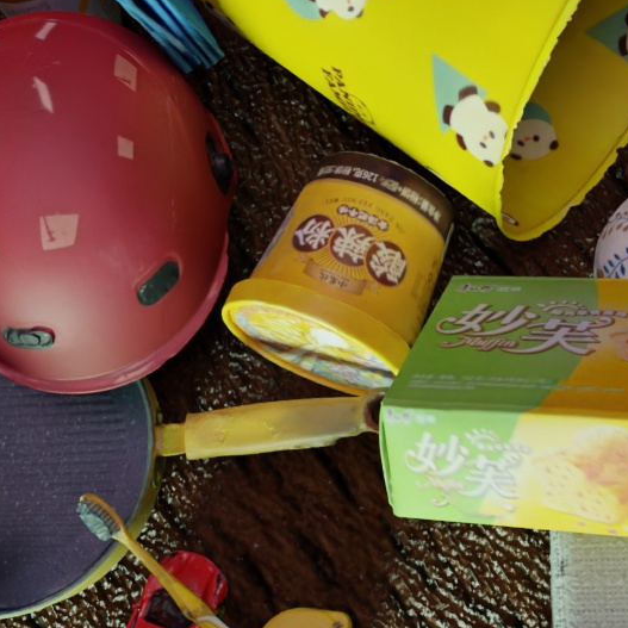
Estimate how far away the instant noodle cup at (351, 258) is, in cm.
65.5
